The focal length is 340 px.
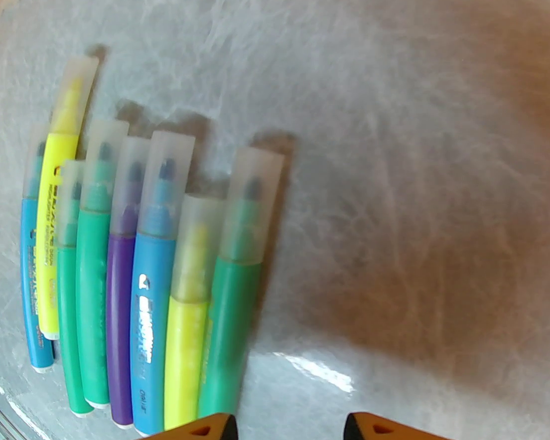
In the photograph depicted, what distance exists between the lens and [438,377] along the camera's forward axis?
0.106m

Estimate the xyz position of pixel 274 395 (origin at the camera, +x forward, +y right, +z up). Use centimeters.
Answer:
(12.0, 0.0, -6.9)

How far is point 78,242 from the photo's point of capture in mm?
116

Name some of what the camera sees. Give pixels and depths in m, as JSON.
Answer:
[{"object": "outermost green pen", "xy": [231, 327], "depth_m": 0.108}]

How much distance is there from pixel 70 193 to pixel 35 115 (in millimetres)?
64

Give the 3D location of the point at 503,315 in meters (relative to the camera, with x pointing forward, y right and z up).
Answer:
(0.099, 0.086, -0.033)

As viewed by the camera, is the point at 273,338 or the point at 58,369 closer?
the point at 273,338

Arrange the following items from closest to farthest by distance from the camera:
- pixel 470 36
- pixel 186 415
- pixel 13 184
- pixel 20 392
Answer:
pixel 470 36 < pixel 186 415 < pixel 13 184 < pixel 20 392

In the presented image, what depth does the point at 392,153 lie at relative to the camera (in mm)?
103

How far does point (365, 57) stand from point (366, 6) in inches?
0.88

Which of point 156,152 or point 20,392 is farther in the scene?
point 20,392

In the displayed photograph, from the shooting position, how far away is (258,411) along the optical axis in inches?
4.82

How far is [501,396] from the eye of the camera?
0.101 metres

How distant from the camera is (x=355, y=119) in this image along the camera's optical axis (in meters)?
0.104

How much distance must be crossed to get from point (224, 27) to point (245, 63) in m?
0.019

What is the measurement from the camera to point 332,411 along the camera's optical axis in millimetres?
116

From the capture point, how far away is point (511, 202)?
95mm

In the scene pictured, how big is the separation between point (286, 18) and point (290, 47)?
0.013 metres
